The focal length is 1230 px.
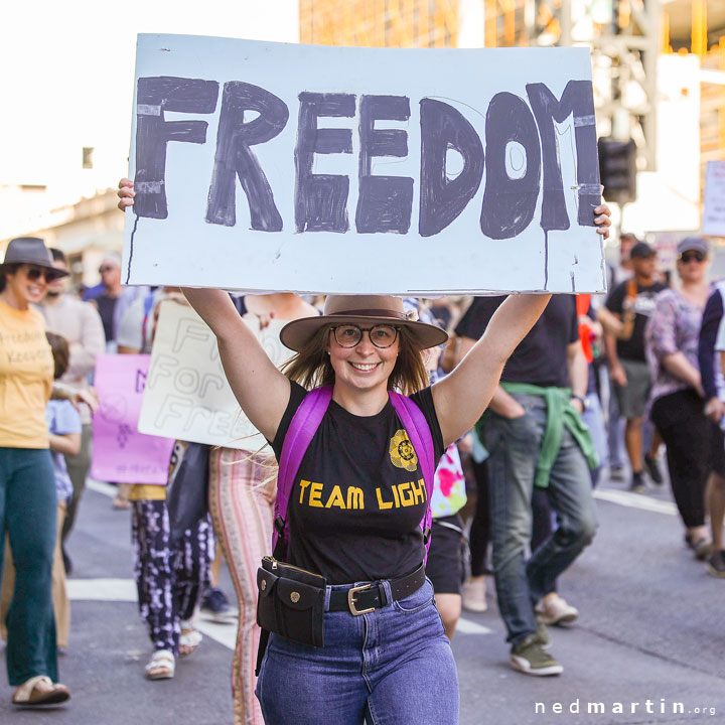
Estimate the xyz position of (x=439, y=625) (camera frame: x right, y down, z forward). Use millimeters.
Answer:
(197, 673, 3156)

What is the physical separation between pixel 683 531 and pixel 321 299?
401 cm

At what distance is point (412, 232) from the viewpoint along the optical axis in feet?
10.2

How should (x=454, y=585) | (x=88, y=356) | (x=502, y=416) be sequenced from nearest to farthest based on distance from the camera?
1. (x=454, y=585)
2. (x=502, y=416)
3. (x=88, y=356)

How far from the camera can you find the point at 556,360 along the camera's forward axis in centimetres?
605

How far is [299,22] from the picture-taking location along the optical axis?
7062 cm

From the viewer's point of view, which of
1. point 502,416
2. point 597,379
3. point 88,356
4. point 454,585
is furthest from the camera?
point 597,379

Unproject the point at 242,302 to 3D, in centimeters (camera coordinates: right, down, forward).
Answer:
(-49, -25, 506)

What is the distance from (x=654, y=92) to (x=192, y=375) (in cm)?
2303

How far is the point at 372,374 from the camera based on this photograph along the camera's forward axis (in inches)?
125

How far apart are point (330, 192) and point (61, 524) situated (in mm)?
4355

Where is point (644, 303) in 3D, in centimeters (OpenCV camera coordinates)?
(256, -53, 1118)

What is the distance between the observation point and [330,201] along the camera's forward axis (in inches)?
122

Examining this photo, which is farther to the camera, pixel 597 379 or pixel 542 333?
pixel 597 379

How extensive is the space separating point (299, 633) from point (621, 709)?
2.64 m

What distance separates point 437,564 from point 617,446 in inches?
305

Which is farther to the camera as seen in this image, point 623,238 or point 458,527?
point 623,238

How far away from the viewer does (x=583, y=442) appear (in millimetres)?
6066

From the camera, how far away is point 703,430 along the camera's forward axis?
8422 millimetres

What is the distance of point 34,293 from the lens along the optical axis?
211 inches

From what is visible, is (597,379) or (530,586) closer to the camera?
(530,586)

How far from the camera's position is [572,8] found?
24812mm

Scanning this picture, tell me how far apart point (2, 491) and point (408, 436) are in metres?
2.54
